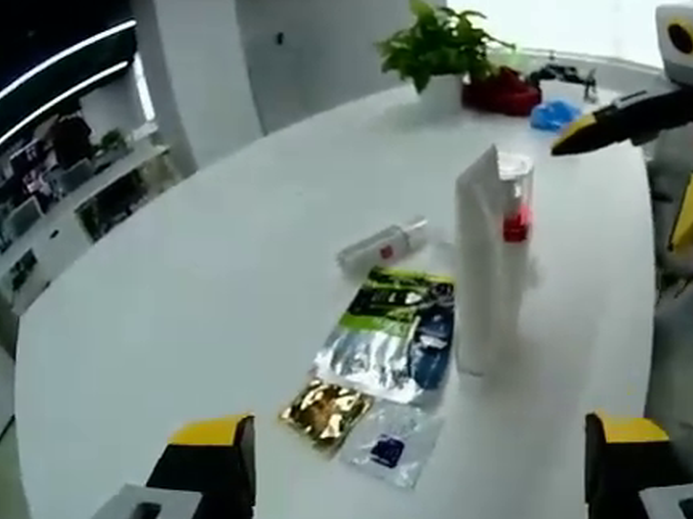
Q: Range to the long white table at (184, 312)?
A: 16.8in
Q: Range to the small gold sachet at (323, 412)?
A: 10.4in
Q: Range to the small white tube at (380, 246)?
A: 15.5in
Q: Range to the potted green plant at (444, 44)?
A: 32.5in
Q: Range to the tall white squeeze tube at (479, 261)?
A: 6.5in
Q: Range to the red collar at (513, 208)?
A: 7.6in
